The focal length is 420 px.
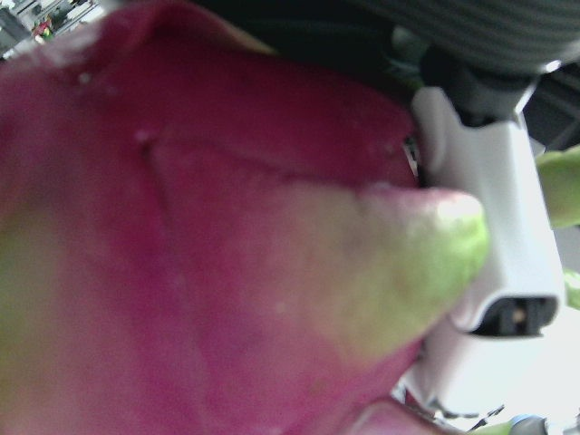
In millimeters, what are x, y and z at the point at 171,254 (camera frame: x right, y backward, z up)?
(-20, -70, -6)

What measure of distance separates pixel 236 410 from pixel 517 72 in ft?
0.251

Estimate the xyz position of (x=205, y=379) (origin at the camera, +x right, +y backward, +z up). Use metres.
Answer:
(-0.015, -0.072, -0.028)

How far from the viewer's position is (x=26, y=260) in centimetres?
6.9

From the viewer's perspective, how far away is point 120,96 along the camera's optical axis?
2.82 inches

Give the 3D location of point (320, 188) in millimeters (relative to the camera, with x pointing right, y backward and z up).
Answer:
(5, -74, 5)

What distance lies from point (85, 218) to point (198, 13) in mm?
41

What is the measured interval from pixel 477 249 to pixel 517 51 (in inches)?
1.36

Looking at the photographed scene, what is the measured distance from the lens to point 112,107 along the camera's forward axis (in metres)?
0.071

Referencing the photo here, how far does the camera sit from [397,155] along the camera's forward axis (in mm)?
84

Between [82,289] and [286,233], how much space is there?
3.5 centimetres

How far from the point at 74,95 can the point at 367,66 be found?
5.5cm

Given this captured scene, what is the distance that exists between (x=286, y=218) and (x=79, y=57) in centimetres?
4.7

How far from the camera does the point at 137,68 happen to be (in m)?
0.074

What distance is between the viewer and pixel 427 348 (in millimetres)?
90

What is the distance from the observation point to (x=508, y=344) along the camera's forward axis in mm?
80

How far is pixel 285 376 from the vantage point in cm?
7.4

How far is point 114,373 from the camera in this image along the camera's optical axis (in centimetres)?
7.1
